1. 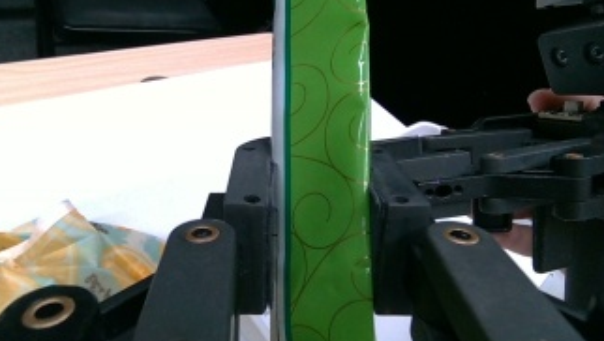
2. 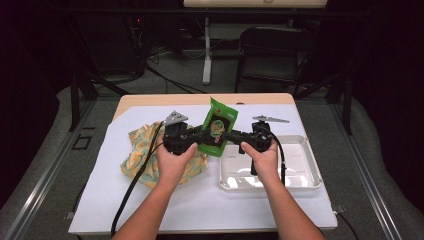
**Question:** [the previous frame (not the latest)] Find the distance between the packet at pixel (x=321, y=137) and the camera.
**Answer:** Approximately 8.8 cm.

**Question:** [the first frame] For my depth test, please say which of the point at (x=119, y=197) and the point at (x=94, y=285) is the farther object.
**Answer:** The point at (x=119, y=197).

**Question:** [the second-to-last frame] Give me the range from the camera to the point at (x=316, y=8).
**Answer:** 9.2 cm from the camera.

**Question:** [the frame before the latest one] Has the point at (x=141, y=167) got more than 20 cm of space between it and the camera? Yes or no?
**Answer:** yes

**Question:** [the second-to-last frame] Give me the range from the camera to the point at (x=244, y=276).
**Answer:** About 8.2 cm.

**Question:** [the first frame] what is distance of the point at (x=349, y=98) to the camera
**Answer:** It's about 8.9 cm away.

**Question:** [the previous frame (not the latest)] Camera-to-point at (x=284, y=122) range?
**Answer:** That's 9.0 cm.

